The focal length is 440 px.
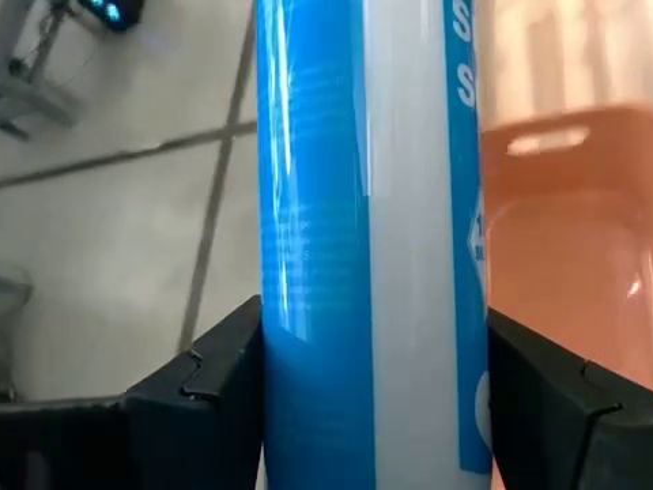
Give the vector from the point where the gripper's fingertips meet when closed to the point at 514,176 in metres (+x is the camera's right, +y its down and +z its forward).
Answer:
(0.172, -0.088, 0.320)

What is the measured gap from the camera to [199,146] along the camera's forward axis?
2.18m

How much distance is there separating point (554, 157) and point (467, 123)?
14.67 inches

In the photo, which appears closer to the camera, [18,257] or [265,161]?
[265,161]

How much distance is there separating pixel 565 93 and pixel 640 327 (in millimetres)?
267

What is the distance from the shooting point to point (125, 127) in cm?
255.3

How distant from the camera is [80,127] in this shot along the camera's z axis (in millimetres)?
2830

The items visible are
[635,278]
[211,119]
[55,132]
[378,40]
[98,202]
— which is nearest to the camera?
[378,40]

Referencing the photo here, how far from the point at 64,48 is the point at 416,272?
3.90 metres

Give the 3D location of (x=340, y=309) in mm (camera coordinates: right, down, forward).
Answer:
(3, 11, 78)

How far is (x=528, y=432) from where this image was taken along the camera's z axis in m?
0.07

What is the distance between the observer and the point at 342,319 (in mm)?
78

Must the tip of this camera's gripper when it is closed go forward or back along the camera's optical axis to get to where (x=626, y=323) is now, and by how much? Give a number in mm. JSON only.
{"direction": "forward", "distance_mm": 257}

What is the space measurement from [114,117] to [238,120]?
3.435 feet

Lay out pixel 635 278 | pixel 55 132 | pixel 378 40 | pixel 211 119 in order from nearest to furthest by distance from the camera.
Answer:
1. pixel 378 40
2. pixel 635 278
3. pixel 211 119
4. pixel 55 132

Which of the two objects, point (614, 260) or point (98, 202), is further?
point (98, 202)

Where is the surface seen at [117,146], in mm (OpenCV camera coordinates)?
(-1171, -555, 2527)

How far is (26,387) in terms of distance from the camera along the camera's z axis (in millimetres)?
2314

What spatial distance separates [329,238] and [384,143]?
2.0 centimetres

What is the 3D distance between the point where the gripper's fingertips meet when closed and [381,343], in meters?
0.03

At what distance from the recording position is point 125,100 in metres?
2.65

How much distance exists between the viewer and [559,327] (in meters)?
0.39

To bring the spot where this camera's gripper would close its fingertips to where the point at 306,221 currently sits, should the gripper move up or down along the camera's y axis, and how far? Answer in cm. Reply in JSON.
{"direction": "up", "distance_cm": 2.4}

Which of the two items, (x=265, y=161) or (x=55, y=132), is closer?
(x=265, y=161)

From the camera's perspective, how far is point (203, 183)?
6.795ft

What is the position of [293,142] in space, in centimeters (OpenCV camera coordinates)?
(-0.6, -1.9, 8.4)
